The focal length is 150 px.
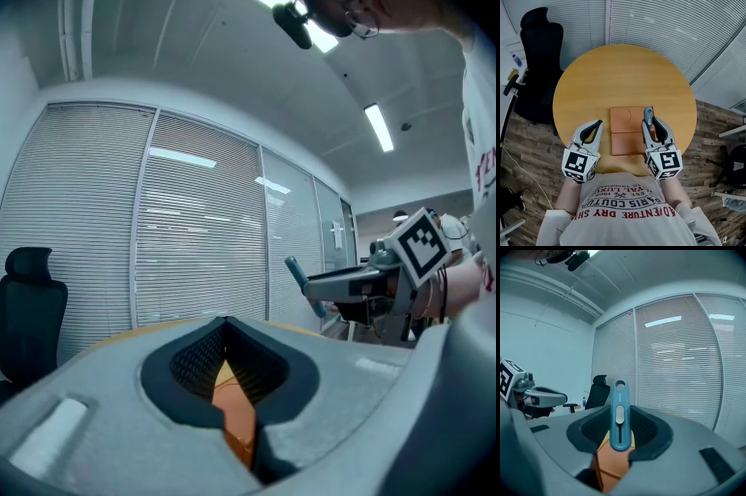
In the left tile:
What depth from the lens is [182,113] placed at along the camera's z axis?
943 millimetres

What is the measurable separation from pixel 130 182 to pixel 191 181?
0.437 meters

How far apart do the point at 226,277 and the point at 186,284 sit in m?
0.308

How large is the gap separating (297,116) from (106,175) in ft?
9.582

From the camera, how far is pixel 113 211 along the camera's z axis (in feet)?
2.183

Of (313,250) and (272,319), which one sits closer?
(272,319)

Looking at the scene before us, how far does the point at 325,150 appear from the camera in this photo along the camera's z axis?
256.3cm

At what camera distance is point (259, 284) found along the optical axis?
4.225 ft

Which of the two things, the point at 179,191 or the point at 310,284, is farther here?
the point at 179,191

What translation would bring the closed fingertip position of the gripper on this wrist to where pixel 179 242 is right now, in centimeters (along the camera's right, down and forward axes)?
(-45.2, -8.8, 80.2)

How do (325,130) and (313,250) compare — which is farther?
(325,130)

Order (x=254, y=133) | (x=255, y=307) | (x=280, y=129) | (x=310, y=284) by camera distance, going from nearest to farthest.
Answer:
(x=310, y=284), (x=255, y=307), (x=254, y=133), (x=280, y=129)

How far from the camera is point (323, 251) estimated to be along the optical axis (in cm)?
202.2

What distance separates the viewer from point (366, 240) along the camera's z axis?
12.422ft

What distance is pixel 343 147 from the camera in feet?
7.634

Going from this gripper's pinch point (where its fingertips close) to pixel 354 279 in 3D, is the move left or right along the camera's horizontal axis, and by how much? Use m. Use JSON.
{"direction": "right", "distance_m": 0.129}

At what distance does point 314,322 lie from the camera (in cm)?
178.8

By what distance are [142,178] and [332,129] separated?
10.921 feet

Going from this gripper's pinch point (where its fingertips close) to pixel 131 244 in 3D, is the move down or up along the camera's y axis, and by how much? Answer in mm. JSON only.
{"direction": "up", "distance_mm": 71}

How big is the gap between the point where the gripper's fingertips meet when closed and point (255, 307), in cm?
123.0

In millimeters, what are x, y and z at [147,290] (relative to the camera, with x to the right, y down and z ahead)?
(-611, 265, 759)

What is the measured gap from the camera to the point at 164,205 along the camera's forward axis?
867 mm

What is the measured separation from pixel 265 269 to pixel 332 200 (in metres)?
2.150

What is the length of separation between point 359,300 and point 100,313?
3.702ft

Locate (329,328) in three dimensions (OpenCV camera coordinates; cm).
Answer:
(129.1, 124.5, 199.0)

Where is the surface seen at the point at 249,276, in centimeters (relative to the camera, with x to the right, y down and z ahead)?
(1.4, 24.4, 123.2)

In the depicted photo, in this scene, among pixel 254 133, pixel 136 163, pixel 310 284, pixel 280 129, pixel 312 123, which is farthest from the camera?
pixel 312 123
